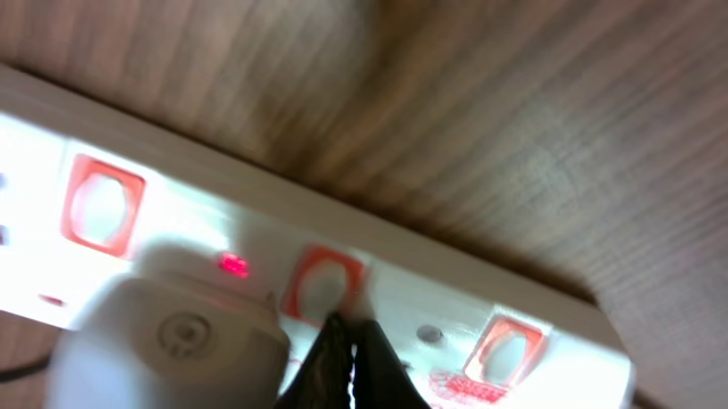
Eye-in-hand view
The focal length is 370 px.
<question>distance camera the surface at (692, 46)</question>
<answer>Looks like 7.7 centimetres.</answer>
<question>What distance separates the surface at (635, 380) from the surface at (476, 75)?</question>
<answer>Around 14.1 centimetres, point to point.</answer>
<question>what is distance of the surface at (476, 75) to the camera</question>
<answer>About 8.3 centimetres from the camera.</answer>
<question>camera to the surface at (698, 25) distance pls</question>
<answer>I'd estimate 7.5 centimetres.</answer>
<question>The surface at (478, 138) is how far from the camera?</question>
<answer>Around 9.1 centimetres.</answer>
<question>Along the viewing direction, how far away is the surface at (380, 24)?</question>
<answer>7.9 centimetres, roughly.</answer>
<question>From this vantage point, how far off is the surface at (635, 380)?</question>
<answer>About 14.3 centimetres from the camera.</answer>
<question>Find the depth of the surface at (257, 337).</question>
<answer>That's 7.8 centimetres.</answer>
